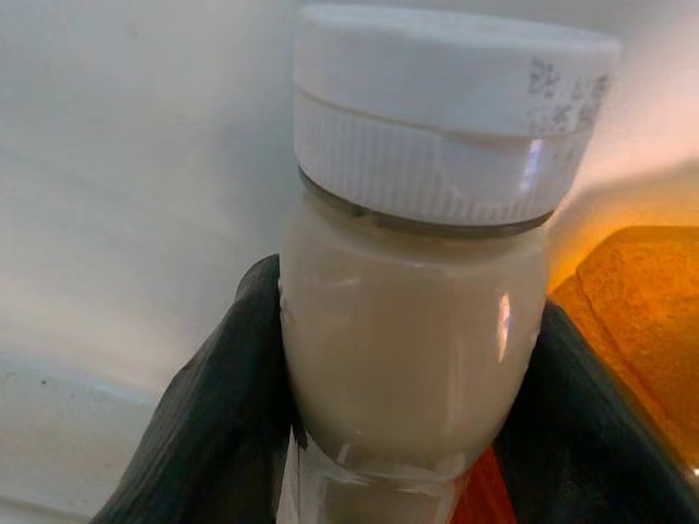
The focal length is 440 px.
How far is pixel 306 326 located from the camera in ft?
0.201

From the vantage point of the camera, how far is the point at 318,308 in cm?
6.0

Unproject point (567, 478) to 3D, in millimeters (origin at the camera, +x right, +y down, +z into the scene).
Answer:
(29, 30, 59)

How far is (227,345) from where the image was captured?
6.1 centimetres

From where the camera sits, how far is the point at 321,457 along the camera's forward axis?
0.065m

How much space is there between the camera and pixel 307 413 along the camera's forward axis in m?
0.065

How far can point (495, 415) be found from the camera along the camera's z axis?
6.3cm

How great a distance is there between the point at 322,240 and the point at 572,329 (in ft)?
0.134

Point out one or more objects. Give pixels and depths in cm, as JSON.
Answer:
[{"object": "white-capped milky bottle", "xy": [414, 318], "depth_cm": 5.6}]

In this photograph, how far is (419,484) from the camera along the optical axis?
6.3cm

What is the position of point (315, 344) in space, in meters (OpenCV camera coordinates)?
(-0.005, 0.012, 0.061)

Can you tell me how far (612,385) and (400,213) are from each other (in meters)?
0.037

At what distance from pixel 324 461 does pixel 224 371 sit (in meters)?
0.021

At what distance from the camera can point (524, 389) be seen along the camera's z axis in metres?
0.066

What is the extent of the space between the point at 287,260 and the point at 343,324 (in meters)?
0.014
